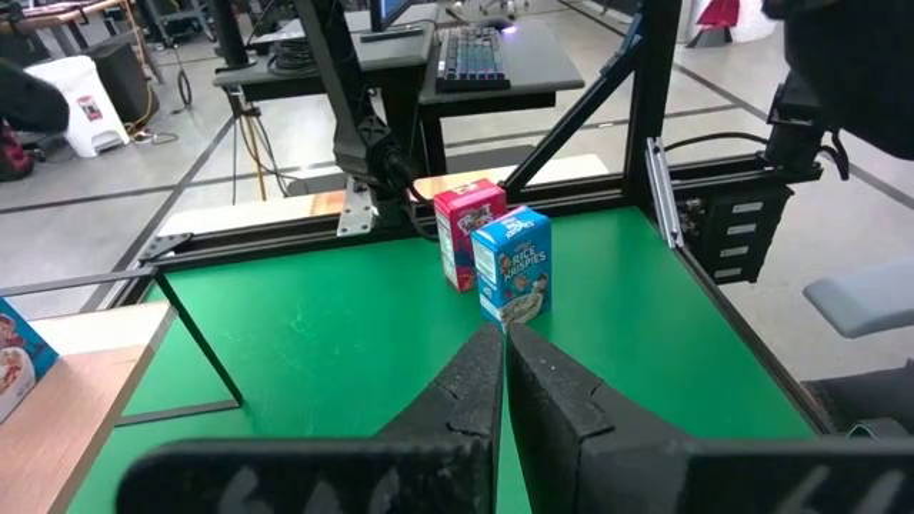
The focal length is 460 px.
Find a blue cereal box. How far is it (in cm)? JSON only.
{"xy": [511, 243], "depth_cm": 45.2}
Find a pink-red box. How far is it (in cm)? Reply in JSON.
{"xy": [471, 204], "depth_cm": 51.5}
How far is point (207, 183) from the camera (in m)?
2.92
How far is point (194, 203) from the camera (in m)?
2.73
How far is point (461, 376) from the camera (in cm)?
7.6
